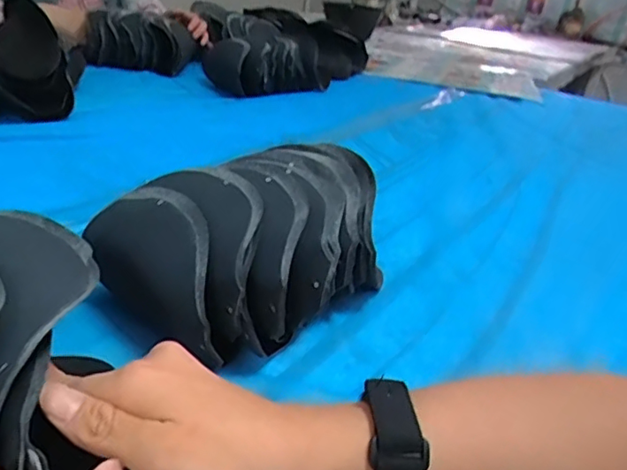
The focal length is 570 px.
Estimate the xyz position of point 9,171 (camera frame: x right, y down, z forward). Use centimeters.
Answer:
(-34.2, -7.1, 63.5)

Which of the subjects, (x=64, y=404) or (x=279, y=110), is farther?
(x=279, y=110)

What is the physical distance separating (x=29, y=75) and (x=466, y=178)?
0.640 m

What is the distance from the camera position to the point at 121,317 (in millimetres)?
403

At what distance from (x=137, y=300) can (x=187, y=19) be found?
109.9 cm

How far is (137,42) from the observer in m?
1.206

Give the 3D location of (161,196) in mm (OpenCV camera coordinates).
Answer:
(-103, -26, 385)

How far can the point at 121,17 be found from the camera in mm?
1215

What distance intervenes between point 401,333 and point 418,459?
0.187m

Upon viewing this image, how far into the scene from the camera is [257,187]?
398 mm

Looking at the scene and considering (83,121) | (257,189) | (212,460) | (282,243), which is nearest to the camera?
(212,460)

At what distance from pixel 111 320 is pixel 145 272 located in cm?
7.0

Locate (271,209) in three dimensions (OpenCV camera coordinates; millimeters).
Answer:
(-28, -17, 376)

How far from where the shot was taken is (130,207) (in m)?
0.389

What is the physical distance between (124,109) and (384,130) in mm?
449

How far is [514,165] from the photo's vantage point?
37.43 inches

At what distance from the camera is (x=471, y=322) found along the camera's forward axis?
0.465 m

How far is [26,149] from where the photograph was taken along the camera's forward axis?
2.288ft

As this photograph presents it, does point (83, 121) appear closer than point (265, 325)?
No

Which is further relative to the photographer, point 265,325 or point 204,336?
point 265,325

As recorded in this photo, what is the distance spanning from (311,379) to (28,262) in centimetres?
18.9

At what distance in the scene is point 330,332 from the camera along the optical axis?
0.429 m

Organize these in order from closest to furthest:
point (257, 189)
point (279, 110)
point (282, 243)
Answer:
point (282, 243), point (257, 189), point (279, 110)
